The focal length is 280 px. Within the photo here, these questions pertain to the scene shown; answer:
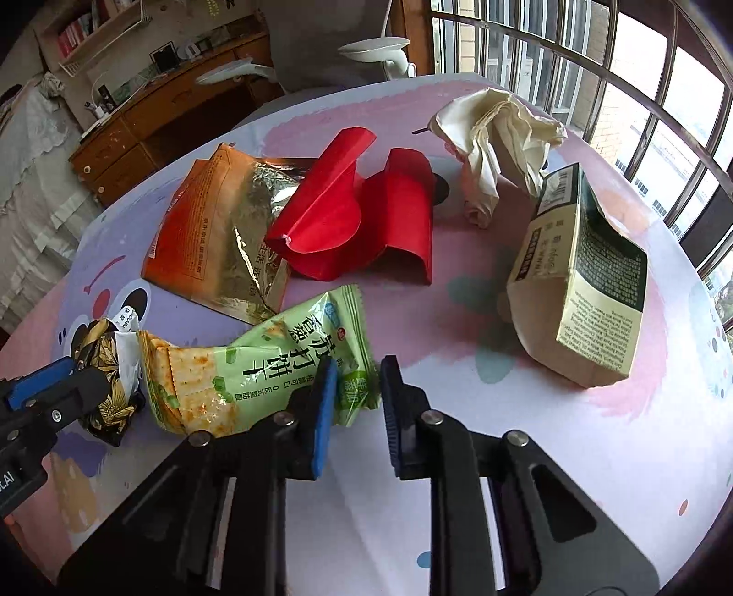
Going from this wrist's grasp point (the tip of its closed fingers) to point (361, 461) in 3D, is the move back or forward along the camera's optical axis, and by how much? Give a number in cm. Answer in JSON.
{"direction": "back", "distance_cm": 2.3}

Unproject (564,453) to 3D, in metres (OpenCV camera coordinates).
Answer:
(0.097, 0.077, 0.089)

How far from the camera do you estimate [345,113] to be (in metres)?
0.268

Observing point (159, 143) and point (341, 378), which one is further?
point (159, 143)

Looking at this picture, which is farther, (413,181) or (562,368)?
(413,181)

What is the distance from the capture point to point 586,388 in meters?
0.101

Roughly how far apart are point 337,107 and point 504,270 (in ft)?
0.862

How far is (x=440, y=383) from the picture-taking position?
0.119 metres

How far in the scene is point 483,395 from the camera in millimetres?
113

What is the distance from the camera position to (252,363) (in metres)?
0.108

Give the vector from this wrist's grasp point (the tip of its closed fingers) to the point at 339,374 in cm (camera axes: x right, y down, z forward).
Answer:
(-0.9, -0.1, -1.6)

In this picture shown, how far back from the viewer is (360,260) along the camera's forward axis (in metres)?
0.139

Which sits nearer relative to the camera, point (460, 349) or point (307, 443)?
point (307, 443)

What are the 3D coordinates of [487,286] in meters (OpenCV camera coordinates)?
(0.069, -0.001, 0.140)

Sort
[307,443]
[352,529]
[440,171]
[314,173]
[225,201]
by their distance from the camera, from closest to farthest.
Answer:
[307,443] → [352,529] → [314,173] → [225,201] → [440,171]

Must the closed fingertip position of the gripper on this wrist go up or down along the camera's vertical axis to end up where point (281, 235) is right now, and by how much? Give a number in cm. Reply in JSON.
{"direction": "up", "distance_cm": 5.8}

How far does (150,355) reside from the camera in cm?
9.1

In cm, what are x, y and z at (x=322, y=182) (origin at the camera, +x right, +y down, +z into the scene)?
(-1.7, -4.9, 12.5)

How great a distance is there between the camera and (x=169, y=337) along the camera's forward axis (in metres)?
0.153

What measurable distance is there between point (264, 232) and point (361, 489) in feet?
0.459

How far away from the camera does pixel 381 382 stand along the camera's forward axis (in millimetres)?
104

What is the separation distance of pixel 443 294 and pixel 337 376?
0.069 meters

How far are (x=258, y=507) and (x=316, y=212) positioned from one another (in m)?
0.114

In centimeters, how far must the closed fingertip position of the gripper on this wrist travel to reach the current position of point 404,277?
5.3

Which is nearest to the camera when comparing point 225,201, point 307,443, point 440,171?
point 307,443

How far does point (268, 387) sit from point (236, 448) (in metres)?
0.042

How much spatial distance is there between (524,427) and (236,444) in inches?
4.60
